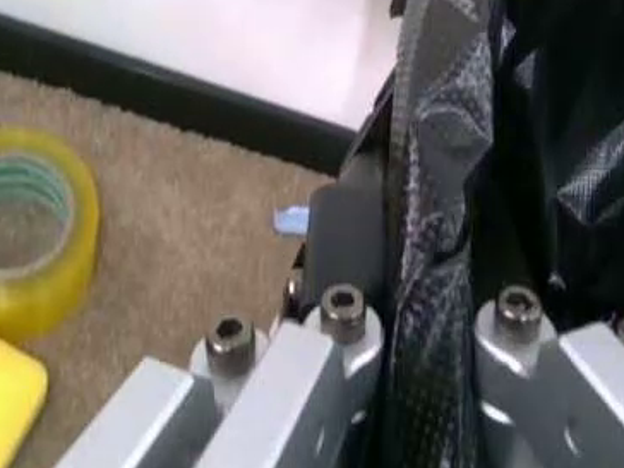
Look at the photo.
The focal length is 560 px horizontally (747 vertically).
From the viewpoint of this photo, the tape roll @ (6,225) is 46 centimetres away.
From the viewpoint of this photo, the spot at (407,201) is 10 centimetres away.
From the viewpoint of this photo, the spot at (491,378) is 9 centimetres away.
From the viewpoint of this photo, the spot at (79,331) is 45 centimetres away.
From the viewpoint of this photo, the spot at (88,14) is 47 centimetres away.
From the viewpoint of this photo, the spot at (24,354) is 43 centimetres away.
